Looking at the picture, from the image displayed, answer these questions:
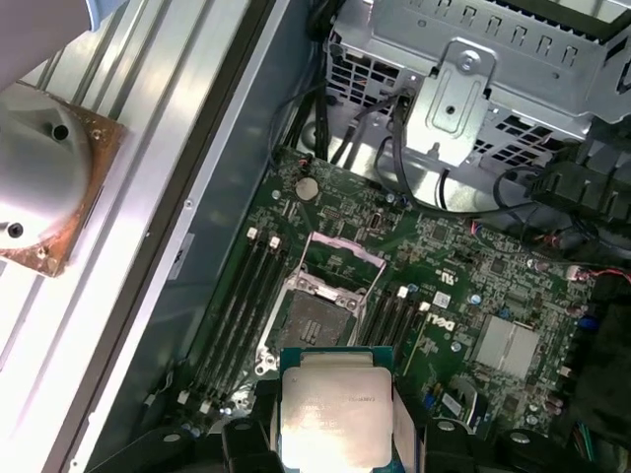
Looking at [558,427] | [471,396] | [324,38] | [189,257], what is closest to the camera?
[189,257]

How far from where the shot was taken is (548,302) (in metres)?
0.34

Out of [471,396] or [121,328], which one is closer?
[121,328]

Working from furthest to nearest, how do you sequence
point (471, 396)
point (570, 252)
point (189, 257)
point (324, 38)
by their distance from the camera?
point (570, 252)
point (324, 38)
point (471, 396)
point (189, 257)

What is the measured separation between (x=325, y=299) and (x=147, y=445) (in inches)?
9.64

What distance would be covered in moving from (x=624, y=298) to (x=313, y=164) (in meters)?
0.27

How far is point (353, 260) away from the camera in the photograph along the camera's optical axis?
0.34m

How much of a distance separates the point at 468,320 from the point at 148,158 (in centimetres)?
33.0

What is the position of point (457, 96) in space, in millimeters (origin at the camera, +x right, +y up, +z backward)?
(100, 100, -269)

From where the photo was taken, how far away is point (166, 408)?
0.34 meters

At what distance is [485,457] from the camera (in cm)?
10.4

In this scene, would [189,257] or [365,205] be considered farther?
[365,205]

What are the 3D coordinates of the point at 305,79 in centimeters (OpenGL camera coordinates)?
(-0.7, 14.5, -35.0)

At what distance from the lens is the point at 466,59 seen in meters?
0.27

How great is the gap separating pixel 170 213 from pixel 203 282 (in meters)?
0.12

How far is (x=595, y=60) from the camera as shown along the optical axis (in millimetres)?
269

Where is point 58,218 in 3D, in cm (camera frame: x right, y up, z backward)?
(-22.7, 2.0, -34.5)

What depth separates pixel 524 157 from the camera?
0.33m

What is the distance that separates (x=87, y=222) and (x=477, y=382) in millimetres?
383

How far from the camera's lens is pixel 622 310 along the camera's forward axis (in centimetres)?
29.8

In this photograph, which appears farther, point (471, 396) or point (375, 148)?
point (375, 148)

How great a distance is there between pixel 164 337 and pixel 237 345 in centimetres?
8.2

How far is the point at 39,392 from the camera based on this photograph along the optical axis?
14.09 inches
